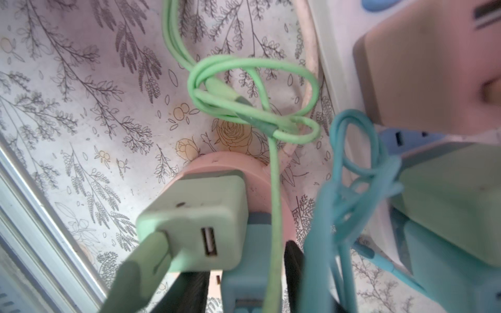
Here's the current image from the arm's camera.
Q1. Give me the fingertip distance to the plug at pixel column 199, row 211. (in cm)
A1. 4.5

